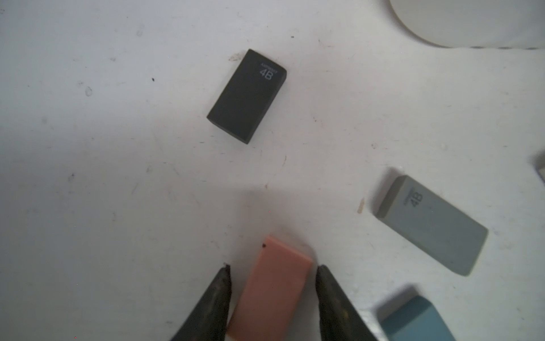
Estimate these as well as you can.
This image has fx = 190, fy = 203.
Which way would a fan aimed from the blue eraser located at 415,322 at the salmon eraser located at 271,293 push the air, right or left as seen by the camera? left
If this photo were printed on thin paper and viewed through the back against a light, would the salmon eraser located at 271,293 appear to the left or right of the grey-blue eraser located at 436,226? right
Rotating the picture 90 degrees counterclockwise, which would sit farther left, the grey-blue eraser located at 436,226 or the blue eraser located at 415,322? the grey-blue eraser
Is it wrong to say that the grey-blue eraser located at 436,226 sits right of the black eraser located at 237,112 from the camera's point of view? no
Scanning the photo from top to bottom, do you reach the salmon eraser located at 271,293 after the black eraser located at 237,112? yes
